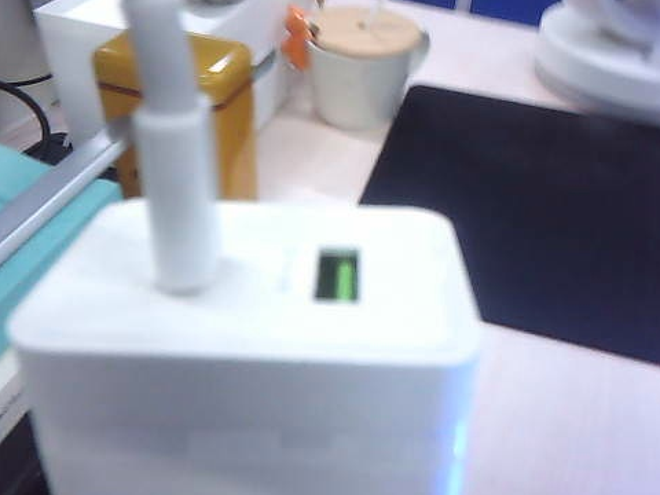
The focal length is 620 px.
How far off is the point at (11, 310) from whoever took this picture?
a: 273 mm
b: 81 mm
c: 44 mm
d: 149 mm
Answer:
a
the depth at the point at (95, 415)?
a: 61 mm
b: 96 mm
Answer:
a
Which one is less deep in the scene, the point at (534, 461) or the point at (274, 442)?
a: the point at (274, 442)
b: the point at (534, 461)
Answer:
a
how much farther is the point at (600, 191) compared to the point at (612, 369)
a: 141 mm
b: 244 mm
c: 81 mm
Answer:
a
